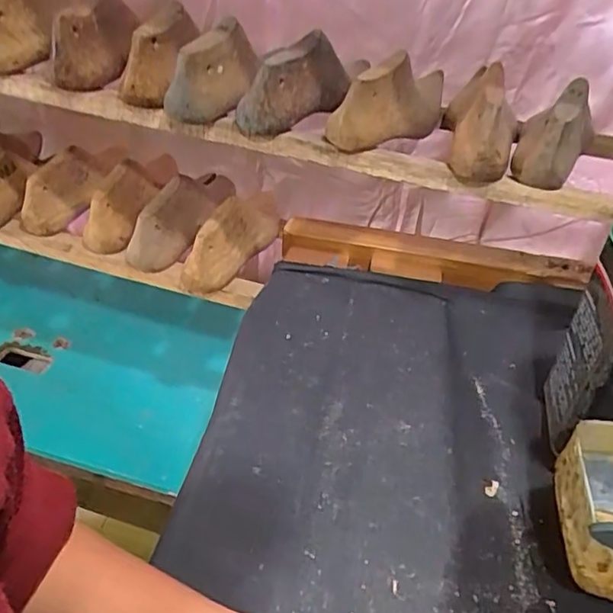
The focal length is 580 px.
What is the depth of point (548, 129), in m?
0.50
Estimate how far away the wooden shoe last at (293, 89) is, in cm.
60.3
